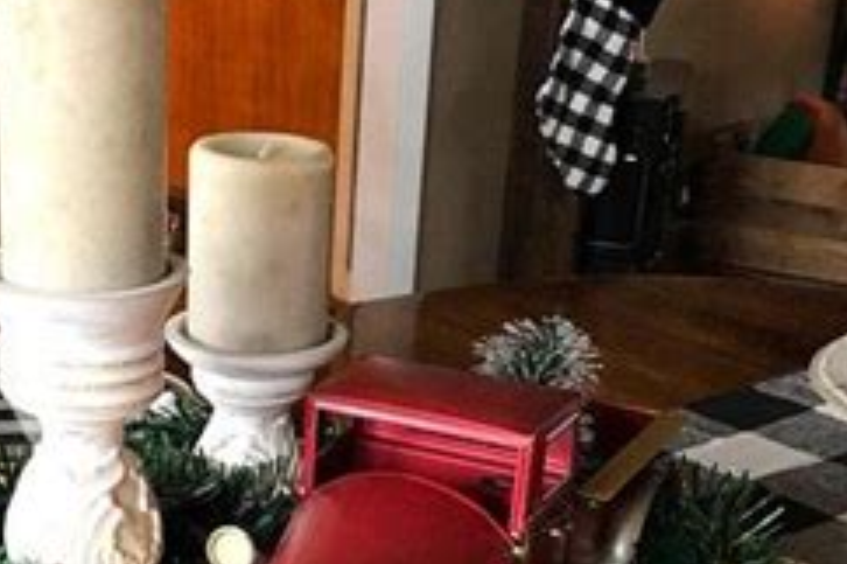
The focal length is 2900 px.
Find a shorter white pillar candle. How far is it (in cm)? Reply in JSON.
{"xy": [260, 243], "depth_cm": 150.6}
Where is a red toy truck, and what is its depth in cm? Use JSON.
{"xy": [425, 534], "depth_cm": 140.7}
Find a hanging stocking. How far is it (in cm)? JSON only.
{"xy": [596, 61], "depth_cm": 463.0}
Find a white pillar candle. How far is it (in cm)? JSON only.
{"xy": [82, 106], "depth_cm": 130.9}
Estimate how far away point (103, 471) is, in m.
1.407
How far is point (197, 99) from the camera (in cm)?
552.8
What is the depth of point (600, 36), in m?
4.611
